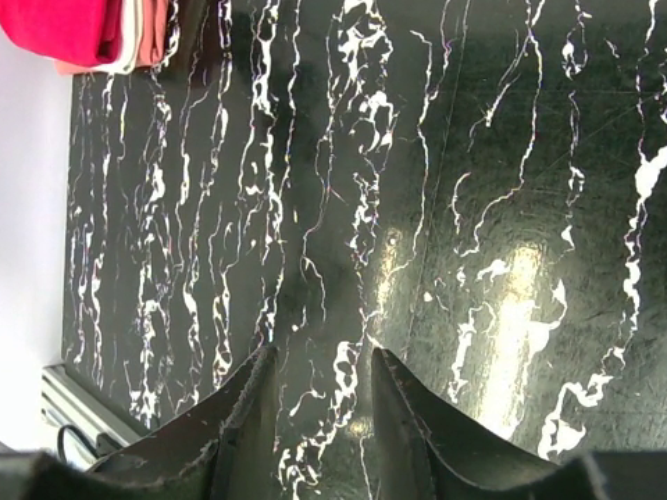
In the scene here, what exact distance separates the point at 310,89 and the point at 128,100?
0.980 ft

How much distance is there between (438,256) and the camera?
1.221 ft

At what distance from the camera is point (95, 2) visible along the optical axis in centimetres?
54.5

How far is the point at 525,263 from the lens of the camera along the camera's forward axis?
0.332m

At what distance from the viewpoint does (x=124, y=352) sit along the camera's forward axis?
26.39 inches

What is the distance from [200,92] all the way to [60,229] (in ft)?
1.242

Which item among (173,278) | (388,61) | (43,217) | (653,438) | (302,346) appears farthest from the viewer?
(43,217)

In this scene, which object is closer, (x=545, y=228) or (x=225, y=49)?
(x=545, y=228)

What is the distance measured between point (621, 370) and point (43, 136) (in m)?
0.773

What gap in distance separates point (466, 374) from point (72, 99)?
654 millimetres

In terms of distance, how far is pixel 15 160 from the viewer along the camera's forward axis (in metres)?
0.752

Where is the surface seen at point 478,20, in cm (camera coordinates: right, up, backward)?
(9.1, 14.4, -35.2)

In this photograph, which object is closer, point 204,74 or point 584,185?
point 584,185

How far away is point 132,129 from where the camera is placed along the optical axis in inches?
25.20

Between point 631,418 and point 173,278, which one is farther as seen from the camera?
point 173,278

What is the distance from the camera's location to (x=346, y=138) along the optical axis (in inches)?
16.74

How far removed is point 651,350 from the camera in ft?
0.940

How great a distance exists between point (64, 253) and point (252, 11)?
0.476 metres

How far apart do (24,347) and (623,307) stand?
2.735ft

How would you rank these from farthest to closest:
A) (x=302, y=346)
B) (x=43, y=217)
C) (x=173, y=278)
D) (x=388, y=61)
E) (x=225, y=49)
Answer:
(x=43, y=217) > (x=173, y=278) > (x=225, y=49) > (x=302, y=346) > (x=388, y=61)

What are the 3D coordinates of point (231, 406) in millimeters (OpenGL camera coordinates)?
(-19, -29, -98)

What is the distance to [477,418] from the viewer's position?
1.159 feet

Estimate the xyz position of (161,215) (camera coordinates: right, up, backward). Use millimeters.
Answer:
(-190, 37, -604)
